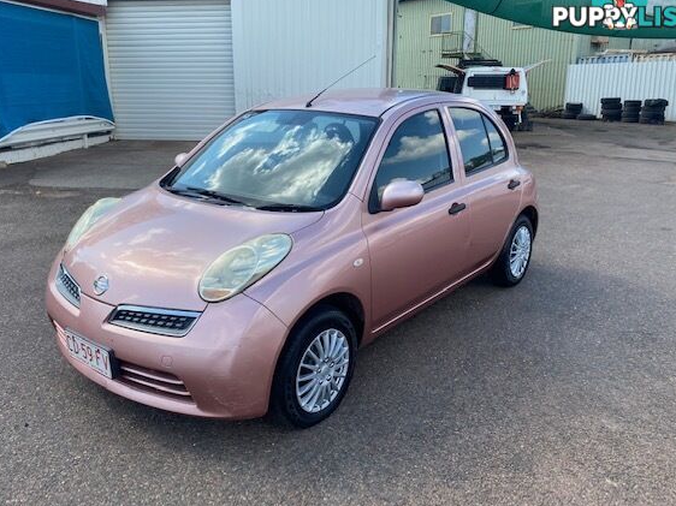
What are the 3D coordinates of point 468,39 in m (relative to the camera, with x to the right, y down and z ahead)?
(6.12, -10.05, 28.49)

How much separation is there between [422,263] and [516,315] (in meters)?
1.22

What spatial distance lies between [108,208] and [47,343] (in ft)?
3.15

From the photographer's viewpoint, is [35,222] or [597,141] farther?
[597,141]

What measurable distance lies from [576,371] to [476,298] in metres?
1.22

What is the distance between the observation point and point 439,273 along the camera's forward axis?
3911 mm

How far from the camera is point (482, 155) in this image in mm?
4498

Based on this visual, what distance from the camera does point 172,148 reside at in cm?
1308

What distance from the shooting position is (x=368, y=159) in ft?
11.2

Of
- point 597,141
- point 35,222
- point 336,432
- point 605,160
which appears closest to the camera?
point 336,432

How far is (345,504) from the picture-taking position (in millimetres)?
2536

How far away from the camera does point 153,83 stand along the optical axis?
45.4 feet

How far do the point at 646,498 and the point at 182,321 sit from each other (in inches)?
83.0

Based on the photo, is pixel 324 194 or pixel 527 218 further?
pixel 527 218

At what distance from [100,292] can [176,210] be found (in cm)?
71

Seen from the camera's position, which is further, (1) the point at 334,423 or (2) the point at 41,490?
(1) the point at 334,423

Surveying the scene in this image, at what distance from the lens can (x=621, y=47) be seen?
28.0 m

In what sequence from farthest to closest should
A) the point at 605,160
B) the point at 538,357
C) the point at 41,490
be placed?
the point at 605,160 → the point at 538,357 → the point at 41,490

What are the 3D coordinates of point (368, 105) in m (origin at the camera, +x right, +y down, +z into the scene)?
(0.19, -0.94, 3.86)

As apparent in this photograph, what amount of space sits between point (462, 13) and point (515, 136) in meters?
13.4

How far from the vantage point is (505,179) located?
4.64 metres

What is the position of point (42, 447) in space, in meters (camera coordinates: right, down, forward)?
(-1.38, 0.91, 2.82)

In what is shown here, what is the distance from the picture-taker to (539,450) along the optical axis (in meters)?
2.92
